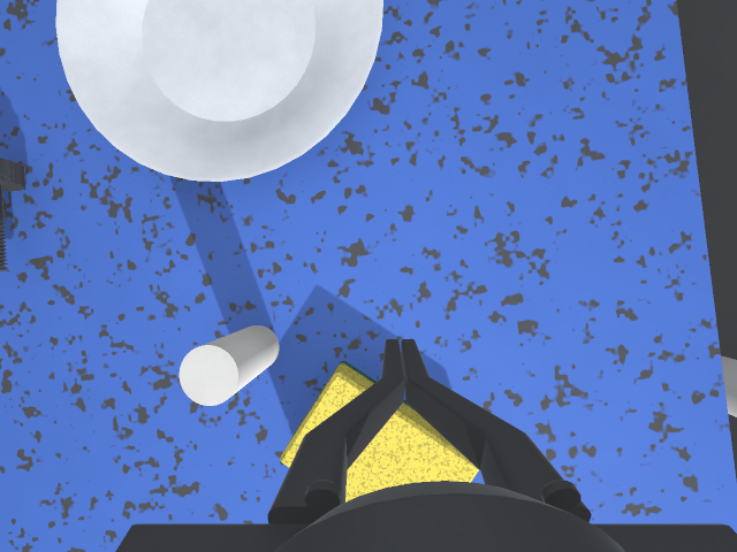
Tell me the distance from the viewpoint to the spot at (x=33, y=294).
~0.233 meters
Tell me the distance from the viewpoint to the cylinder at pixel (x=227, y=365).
~0.162 meters
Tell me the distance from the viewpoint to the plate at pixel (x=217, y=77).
~0.219 meters
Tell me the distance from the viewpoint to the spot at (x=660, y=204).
~0.207 meters
